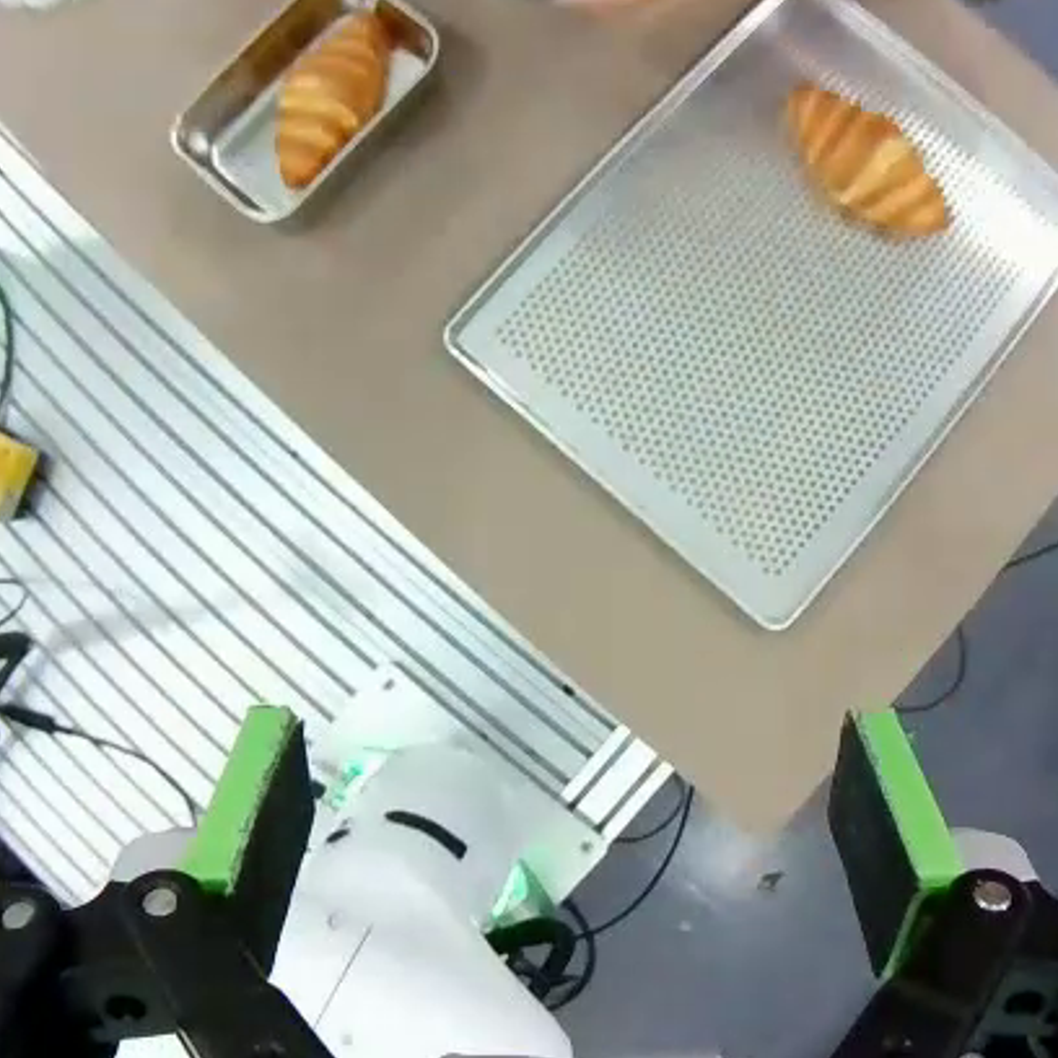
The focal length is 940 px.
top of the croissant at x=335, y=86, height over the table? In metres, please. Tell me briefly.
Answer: Its top is 0.046 m up.
